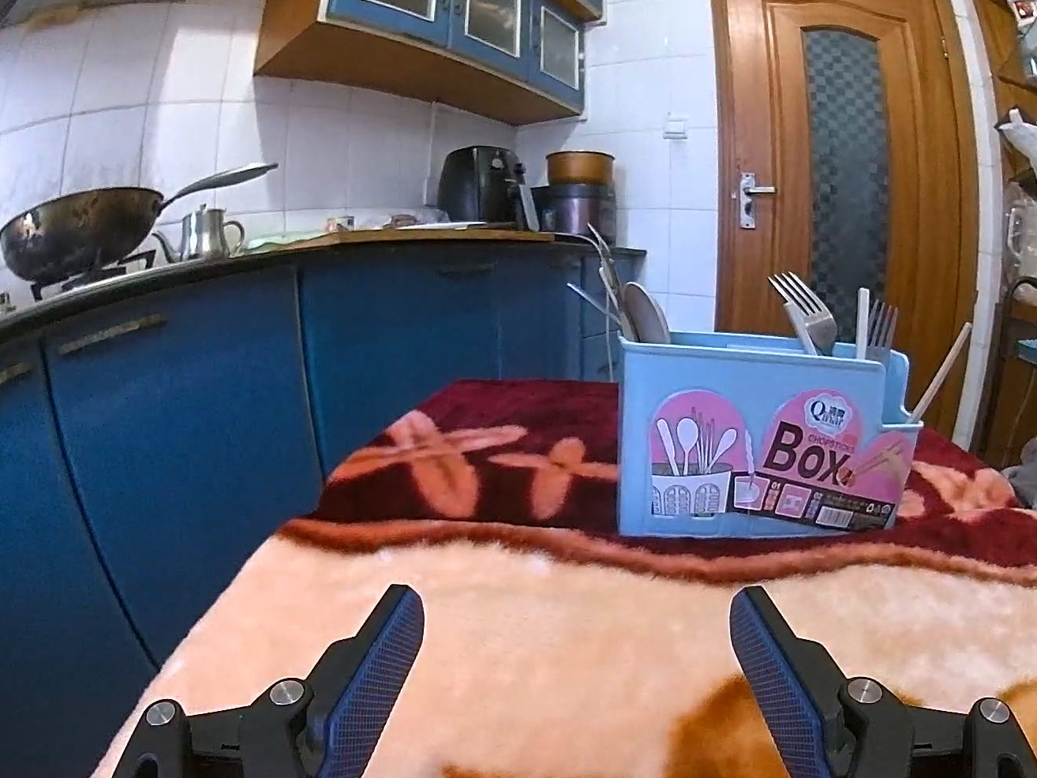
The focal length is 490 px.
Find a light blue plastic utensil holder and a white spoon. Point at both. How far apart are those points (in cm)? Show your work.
Light blue plastic utensil holder: at (756, 375), depth ≈ 22.9 cm
White spoon: at (686, 429), depth ≈ 24.4 cm
Difference in the image plane ≈ 4.3 cm
Depth difference = 24.4 - 22.9 = 1.5 cm
Distance = √(difference in the image plane² + depth difference²) = √(4.3² + 1.5²) = 4.6 cm
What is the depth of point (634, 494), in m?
0.27
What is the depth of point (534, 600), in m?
0.21
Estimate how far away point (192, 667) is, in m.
0.15
